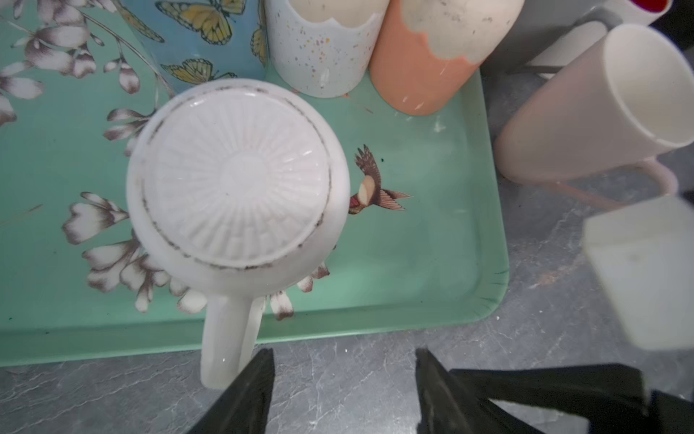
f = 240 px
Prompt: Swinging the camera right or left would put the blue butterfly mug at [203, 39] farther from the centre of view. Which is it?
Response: right

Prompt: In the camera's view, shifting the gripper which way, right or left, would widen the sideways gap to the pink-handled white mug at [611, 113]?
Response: left

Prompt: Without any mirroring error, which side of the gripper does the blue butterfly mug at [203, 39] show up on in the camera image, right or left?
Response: left

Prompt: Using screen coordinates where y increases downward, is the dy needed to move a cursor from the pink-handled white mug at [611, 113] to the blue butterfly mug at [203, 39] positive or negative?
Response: negative

